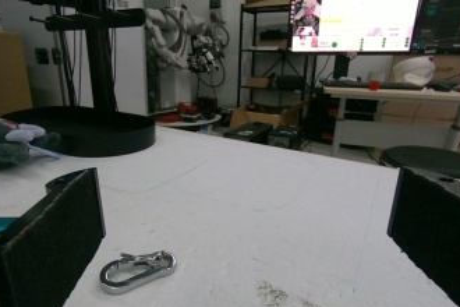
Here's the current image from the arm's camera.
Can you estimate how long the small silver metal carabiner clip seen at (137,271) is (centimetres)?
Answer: 4.6
